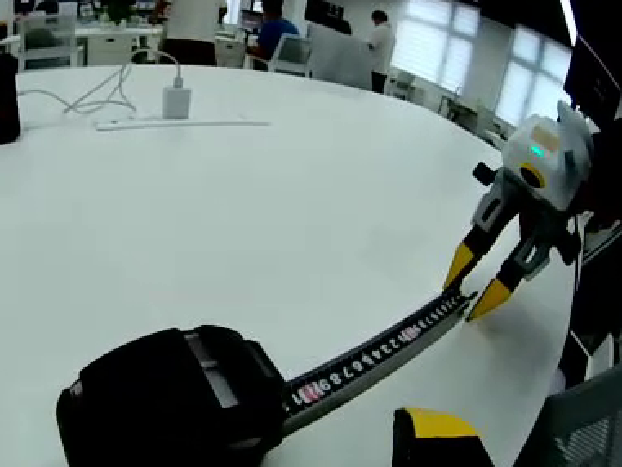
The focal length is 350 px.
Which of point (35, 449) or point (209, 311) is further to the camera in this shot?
point (209, 311)

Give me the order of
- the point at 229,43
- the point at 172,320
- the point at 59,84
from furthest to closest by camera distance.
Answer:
the point at 229,43 > the point at 59,84 > the point at 172,320

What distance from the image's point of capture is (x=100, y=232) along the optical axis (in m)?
0.23

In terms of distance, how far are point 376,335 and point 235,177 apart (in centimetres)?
22.8

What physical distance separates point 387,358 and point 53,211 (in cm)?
29.1

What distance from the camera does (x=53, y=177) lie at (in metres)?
0.27

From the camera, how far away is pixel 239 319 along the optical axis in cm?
21.5

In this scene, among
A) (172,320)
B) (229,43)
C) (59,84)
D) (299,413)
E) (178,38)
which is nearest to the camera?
(299,413)

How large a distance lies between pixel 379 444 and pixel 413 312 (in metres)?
0.12

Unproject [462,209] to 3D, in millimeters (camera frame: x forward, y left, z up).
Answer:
(528, -252, 39)

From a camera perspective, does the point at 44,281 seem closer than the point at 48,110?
Yes

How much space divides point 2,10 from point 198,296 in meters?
5.31

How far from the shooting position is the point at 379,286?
0.29 metres

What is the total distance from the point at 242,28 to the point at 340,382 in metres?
3.65

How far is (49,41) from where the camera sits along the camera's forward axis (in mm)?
1874

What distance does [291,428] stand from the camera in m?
0.17

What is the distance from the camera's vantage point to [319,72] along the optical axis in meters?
1.64

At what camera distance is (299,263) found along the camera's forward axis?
28.1 centimetres

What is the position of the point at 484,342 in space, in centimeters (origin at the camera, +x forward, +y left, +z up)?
(27.6, -16.3, -9.1)

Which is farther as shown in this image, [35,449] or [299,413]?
[299,413]

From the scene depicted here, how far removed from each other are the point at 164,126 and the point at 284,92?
19.46 inches

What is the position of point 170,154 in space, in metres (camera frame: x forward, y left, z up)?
(0.379, 0.162, 0.096)

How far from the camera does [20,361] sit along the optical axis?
129 mm
